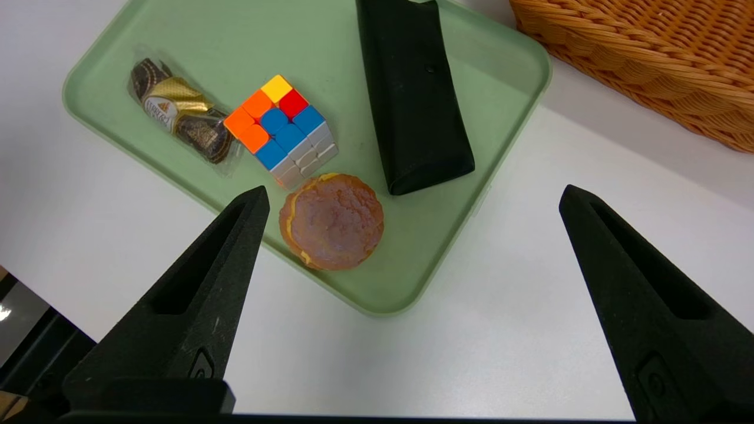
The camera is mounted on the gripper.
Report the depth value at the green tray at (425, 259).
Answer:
30.5 cm
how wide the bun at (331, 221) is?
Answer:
7.3 cm
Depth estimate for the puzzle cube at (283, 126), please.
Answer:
27.7 cm
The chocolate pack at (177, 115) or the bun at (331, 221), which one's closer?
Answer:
the bun
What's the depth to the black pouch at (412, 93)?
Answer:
29.4 cm
